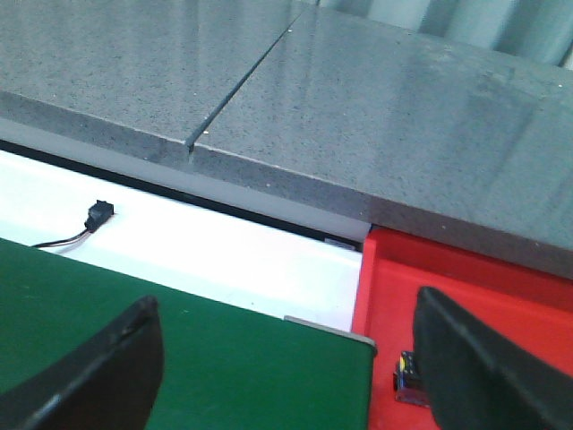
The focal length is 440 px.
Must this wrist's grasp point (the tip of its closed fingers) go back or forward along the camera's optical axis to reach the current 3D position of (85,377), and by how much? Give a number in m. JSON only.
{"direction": "back", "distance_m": 0.041}

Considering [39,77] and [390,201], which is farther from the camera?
[39,77]

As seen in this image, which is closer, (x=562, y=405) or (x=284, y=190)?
(x=562, y=405)

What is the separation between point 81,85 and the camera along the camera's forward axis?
0.54m

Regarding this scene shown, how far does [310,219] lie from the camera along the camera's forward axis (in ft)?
1.70

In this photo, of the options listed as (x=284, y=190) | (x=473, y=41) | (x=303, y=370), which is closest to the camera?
(x=303, y=370)

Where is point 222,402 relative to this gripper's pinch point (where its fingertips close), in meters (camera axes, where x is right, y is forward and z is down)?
(-0.044, 0.183, 0.102)

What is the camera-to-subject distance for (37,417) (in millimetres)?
64

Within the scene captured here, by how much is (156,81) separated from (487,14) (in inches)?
29.94

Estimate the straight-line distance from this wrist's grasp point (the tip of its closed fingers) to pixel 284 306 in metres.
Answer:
0.35

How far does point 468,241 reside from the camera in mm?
478

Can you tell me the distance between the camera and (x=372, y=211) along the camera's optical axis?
485 millimetres

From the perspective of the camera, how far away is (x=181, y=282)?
45.7 cm

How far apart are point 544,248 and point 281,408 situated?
328 millimetres

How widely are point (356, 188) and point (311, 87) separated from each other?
0.24 metres

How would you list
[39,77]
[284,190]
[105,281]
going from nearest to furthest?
[105,281]
[284,190]
[39,77]

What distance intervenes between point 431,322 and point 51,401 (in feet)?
0.25

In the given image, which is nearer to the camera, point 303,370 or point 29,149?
point 303,370

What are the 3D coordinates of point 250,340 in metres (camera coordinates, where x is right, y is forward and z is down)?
(-0.026, 0.339, 0.104)

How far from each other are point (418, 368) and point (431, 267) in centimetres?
43.1

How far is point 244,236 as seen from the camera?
0.52 meters

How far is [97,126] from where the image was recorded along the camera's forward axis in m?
0.50

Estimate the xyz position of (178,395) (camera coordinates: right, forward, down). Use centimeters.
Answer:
(-7.1, 29.8, 12.8)

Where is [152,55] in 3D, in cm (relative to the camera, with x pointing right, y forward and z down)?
(-18.9, 64.0, -21.4)

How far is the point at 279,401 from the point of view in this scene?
30.7 cm

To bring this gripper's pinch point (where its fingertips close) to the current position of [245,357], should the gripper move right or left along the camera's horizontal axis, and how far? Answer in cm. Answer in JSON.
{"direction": "left", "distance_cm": 3.1}

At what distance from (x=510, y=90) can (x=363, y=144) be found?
0.42 metres
